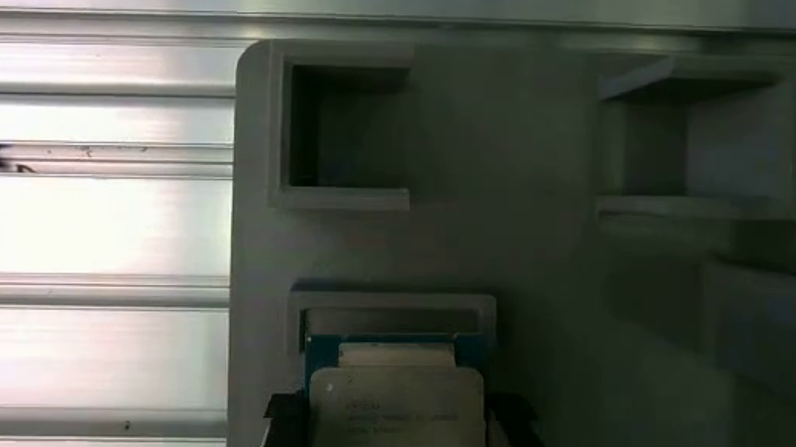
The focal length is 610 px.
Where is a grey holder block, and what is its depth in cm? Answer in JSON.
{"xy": [701, 134], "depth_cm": 17.3}
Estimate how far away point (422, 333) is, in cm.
15.1
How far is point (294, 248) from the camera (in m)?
0.178
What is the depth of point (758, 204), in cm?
14.4
